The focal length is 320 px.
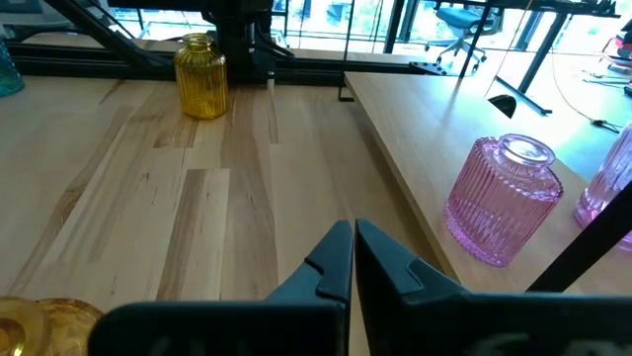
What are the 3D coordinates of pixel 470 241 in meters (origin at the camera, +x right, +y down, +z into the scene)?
(0.108, 0.046, 0.232)

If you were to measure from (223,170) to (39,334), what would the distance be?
0.240 m

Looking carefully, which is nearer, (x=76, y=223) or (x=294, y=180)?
(x=76, y=223)

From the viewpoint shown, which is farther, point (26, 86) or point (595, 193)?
point (26, 86)

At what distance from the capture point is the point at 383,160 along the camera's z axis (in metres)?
0.394

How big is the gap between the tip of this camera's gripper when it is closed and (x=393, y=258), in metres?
0.035

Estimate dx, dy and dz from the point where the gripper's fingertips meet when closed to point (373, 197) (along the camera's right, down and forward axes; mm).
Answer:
(44, 2, 231)

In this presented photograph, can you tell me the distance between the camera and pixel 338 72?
0.555 meters

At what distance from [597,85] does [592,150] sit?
1.628m

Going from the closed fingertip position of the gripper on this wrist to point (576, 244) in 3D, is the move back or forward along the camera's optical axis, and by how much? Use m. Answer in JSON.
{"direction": "forward", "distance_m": 0.022}

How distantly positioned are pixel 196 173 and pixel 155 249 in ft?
0.326

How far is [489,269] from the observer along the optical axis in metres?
0.225

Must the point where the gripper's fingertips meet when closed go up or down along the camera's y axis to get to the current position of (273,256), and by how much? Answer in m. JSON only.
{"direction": "down", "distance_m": 0.047}

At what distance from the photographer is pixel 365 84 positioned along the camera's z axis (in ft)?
1.504

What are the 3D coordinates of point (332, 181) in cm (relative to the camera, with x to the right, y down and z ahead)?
(1.1, 0.4, 35.2)

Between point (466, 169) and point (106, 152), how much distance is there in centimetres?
35.9

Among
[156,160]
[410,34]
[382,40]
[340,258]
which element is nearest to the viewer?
[340,258]

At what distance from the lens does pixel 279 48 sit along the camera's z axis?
0.547m

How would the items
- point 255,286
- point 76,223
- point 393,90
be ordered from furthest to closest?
point 393,90 → point 76,223 → point 255,286

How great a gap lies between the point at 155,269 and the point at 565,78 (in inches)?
166.44

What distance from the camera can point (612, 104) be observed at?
2.970m

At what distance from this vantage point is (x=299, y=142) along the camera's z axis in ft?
1.321

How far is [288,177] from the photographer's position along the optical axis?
349 millimetres

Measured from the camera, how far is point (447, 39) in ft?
11.324

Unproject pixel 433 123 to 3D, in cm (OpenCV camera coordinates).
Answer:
(13.6, -6.7, 39.2)

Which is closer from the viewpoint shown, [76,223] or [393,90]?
[76,223]

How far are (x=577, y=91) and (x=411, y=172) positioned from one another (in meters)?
3.796
